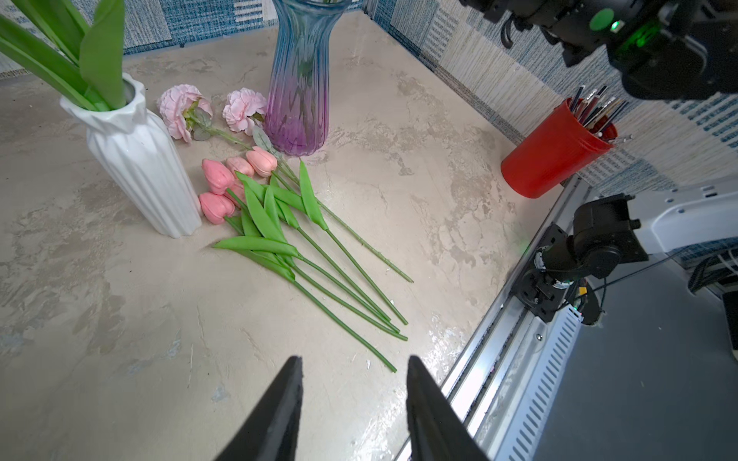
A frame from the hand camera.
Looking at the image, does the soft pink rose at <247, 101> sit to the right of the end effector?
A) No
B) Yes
A
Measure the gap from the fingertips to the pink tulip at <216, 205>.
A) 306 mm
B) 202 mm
A
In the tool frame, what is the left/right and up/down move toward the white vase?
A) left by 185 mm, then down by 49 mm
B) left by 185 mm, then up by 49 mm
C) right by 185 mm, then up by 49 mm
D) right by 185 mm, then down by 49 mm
B
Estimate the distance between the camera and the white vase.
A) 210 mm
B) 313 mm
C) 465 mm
A
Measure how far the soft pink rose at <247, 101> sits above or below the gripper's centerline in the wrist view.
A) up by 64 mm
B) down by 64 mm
A
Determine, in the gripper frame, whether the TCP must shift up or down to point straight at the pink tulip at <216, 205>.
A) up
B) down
B
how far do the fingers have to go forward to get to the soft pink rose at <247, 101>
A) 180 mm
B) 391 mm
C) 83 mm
B
